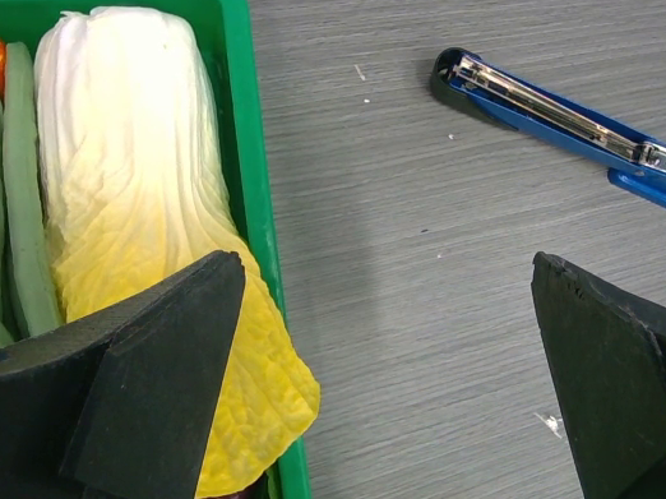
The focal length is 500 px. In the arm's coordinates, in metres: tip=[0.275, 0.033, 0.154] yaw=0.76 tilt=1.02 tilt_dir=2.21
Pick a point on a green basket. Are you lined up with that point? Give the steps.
Green basket: at (26, 3)
Going straight down, the gripper lands at: (340, 266)
Gap right in the image ≈ -0.140 m
Gap up in the image ≈ 0.110 m
Image right, in the arm's axes = (cos(yaw), sin(yaw)) = (cos(0.76), sin(0.76)) = (0.725, 0.689)
Image up, in the arm's axes = (-sin(yaw), cos(yaw)) = (-0.689, 0.725)
Move = gap right × image right + gap up × image up = -0.140 × (0.725, 0.689) + 0.110 × (-0.689, 0.725) = (-0.177, -0.017) m
Target = tip + move = (0.275, 0.033) + (-0.177, -0.017) = (0.098, 0.016) m
Distance to move = √((-0.177)² + (-0.017)²) = 0.178 m
Lined up (within 0.02 m)? 0.178 ≥ 0.02, so no
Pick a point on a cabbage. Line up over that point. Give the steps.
Cabbage: at (135, 194)
Going straight down, the gripper lands at: (340, 266)
Gap right in the image ≈ -0.086 m
Gap up in the image ≈ 0.027 m
Image right, in the arm's axes = (cos(yaw), sin(yaw)) = (cos(0.76), sin(0.76)) = (0.725, 0.689)
Image up, in the arm's axes = (-sin(yaw), cos(yaw)) = (-0.689, 0.725)
Move = gap right × image right + gap up × image up = -0.086 × (0.725, 0.689) + 0.027 × (-0.689, 0.725) = (-0.081, -0.040) m
Target = tip + move = (0.275, 0.033) + (-0.081, -0.040) = (0.194, -0.007) m
Distance to move = √((-0.081)² + (-0.040)²) = 0.090 m
Lined up before moving (within 0.02 m)? 0.090 ≥ 0.02, so no
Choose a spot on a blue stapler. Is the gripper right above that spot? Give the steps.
Blue stapler: at (646, 167)
Going straight down, the gripper lands at: (340, 266)
Gap right in the image ≈ 0.185 m
Gap up in the image ≈ 0.060 m
Image right, in the arm's axes = (cos(yaw), sin(yaw)) = (cos(0.76), sin(0.76)) = (0.725, 0.689)
Image up, in the arm's axes = (-sin(yaw), cos(yaw)) = (-0.689, 0.725)
Move = gap right × image right + gap up × image up = 0.185 × (0.725, 0.689) + 0.060 × (-0.689, 0.725) = (0.093, 0.171) m
Target = tip + move = (0.275, 0.033) + (0.093, 0.171) = (0.368, 0.204) m
Distance to move = √(0.093² + 0.171²) = 0.195 m
Lined up (within 0.02 m)? 0.195 ≥ 0.02, so no
